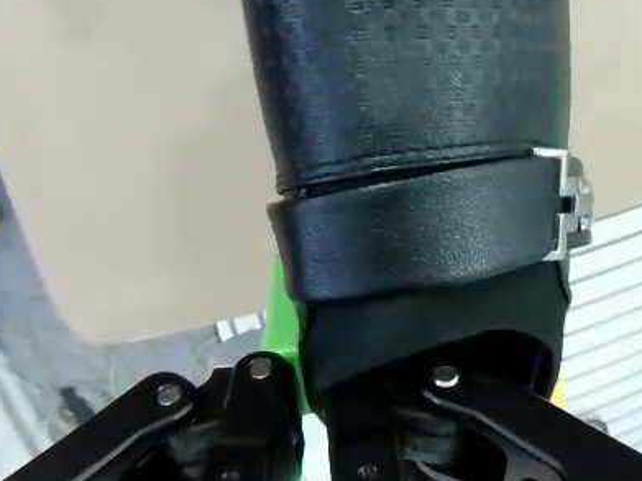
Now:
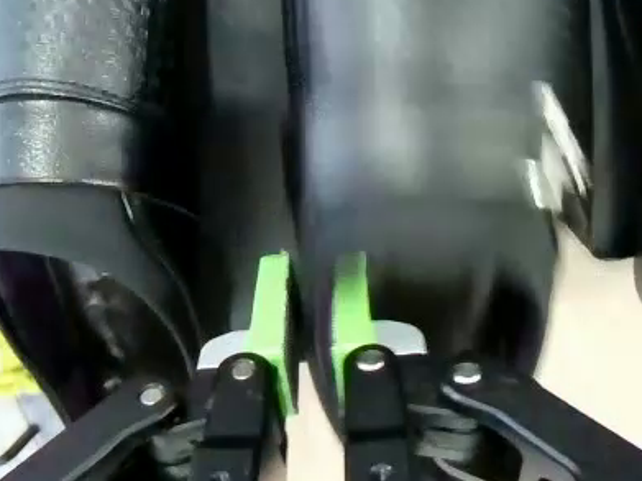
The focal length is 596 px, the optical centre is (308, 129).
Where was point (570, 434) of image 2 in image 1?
on the gripper
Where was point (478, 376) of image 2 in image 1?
on the gripper
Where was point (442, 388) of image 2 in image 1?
on the gripper
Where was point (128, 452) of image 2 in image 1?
on the gripper
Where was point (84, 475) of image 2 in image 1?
on the gripper
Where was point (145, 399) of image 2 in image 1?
on the gripper
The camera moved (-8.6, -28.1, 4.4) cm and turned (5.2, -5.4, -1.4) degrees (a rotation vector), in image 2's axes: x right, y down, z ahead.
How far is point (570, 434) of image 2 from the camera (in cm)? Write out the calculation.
Match in image 1: it moves with the camera, so can't triangulate
Estimated depth ≈ 7.9 cm
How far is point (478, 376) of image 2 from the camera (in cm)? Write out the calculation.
Match in image 1: it moves with the camera, so can't triangulate
Estimated depth ≈ 9.5 cm
